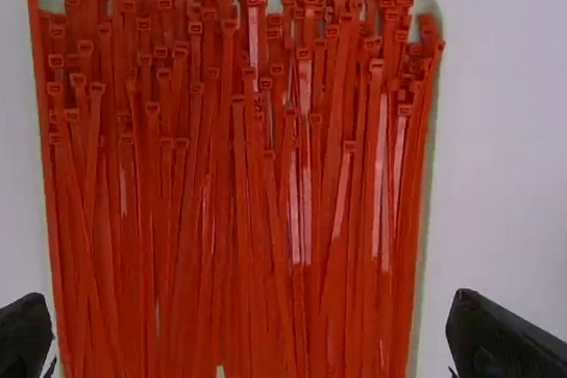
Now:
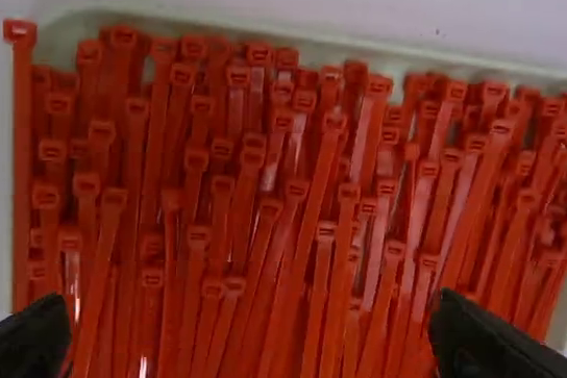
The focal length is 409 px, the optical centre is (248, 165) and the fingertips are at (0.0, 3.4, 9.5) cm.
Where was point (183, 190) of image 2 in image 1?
[139, 80]
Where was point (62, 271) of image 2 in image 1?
[69, 136]
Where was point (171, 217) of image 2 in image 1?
[133, 97]
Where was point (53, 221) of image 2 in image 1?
[61, 104]
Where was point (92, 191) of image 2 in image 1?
[82, 82]
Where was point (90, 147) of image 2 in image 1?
[79, 57]
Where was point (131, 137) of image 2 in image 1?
[103, 49]
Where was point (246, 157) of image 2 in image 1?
[176, 55]
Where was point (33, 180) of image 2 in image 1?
[47, 81]
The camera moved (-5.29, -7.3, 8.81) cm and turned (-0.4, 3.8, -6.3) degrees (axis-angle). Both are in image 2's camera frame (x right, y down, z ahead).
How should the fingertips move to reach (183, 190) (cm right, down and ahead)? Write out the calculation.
In image 1: (139, 80)
Lens distortion: small
Without the rotation = (139, 80) rotated by (0.4, -3.8, 6.3) degrees = (120, 62)
Shift in y = 62 − 190 = -128 px
Pixels from centre = 62 − 165 = -103 px
Depth = (focal length × move down − pixels from centre × move ahead) / shift = (409 × (-7.3) − (-103) × 8.81) / (-128) = (-2985.7 − (-907.43)) / (-128) = -2078.27 / (-128) = 16.2 cm
Right of the camera = (x − centre x) × depth / focal length = (183 − 248) × 16.2 / 409 = -2.6 cm
Down from the camera = (y − centre y) × depth / focal length = (190 − 165) × 16.2 / 409 = 1.0 cm
From the fingertips = (right, down, depth) − fingertips = (-2.6, 1.0, 16.2) − (0.0, 3.4, 9.5) = (-2.6, -2.4, 6.7) cm
If I closed now, would that point be between the fingertips? no
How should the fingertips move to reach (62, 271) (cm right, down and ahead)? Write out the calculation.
In image 1: (69, 136)
Lens distortion: small
Without the rotation = (69, 136) rotated by (0.4, -3.8, 6.3) degrees = (40, 111)
Shift in y = 111 − 271 = -160 px
Pixels from centre = 111 − 165 = -54 px
Depth = (focal length × move down − pixels from centre × move ahead) / shift = (409 × (-7.3) − (-54) × 8.81) / (-160) = (-2985.7 − (-475.74)) / (-160) = -2509.96 / (-160) = 15.7 cm
Right of the camera = (x − centre x) × depth / focal length = (62 − 248) × 15.7 / 409 = -7.1 cm
Down from the camera = (y − centre y) × depth / focal length = (271 − 165) × 15.7 / 409 = 4.1 cm
From the fingertips = (right, down, depth) − fingertips = (-7.1, 4.1, 15.7) − (0.0, 3.4, 9.5) = (-7.1, 0.7, 6.2) cm
If I closed now, would that point be between the fingertips? no
